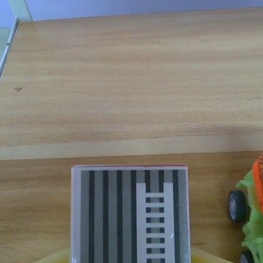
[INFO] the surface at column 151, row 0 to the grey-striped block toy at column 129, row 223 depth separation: 0.373 m.
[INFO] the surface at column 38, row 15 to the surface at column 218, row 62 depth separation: 0.036 m.
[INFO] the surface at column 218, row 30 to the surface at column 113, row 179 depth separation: 0.128 m.
